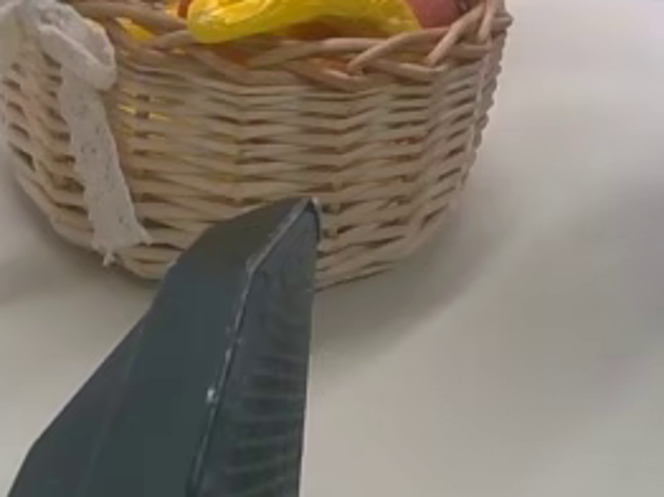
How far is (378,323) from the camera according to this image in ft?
1.19

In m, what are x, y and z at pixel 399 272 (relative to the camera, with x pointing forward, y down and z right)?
(0.387, 0.009, 0.026)

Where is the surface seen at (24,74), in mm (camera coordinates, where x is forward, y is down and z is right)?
(343, -59, -103)

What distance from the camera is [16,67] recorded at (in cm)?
34.6

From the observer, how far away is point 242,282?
0.256 feet

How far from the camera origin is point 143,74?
31.0 cm

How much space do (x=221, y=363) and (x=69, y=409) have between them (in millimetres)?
11

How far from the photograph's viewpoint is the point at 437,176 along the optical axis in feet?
1.22

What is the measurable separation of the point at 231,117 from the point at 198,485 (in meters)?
0.26

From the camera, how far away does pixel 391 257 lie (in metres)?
0.39

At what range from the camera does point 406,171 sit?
0.35 meters

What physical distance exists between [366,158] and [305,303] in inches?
9.79

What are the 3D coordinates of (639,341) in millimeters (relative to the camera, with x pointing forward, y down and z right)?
(380, 36, 118)

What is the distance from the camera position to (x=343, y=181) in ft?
1.12

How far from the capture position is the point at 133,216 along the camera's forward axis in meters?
0.34
